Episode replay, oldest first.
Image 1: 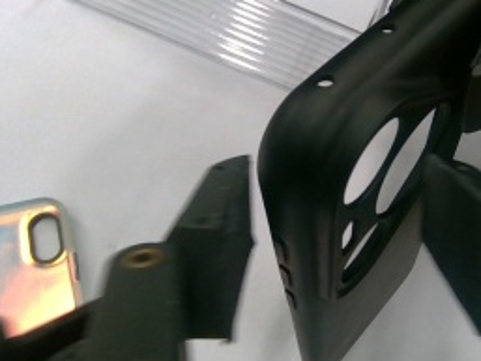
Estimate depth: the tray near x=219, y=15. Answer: Approximately 355 millimetres
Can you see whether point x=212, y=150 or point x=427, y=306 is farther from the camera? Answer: Point x=212, y=150
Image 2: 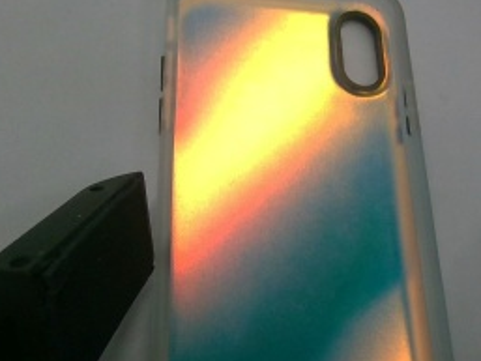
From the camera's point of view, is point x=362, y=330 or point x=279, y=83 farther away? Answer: Point x=279, y=83
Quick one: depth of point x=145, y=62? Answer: Approximately 123 millimetres
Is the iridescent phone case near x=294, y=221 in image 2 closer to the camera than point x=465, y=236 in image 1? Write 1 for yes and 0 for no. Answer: 0
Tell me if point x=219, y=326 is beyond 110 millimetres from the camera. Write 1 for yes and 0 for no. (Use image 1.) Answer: 0
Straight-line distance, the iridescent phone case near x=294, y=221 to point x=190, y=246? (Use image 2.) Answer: Approximately 29 millimetres
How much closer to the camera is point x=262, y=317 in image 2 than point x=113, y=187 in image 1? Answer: 154 millimetres
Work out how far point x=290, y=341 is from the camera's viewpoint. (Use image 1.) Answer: Approximately 221 millimetres
